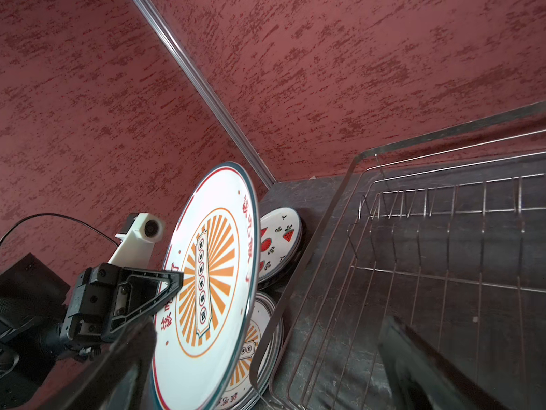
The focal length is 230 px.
Input: depth from camera for the surface at (488,47)
Output: 33.8cm
Input: please estimate depth for the surface at (304,231)
Output: 53.0cm
Input: Say the depth of the surface at (431,46).
Output: 37.2cm
Input: Say how much deeper the surface at (221,226) sits than the surface at (245,181).
Output: 3.0cm
Input: Quick check: how far is the surface at (221,226) from the surface at (431,46)?
Output: 42.8cm
Input: Depth of the surface at (76,320) from the viewer?
Output: 21.0cm
Input: I want to know how far the surface at (108,371) is from the camera.
Output: 6.8cm
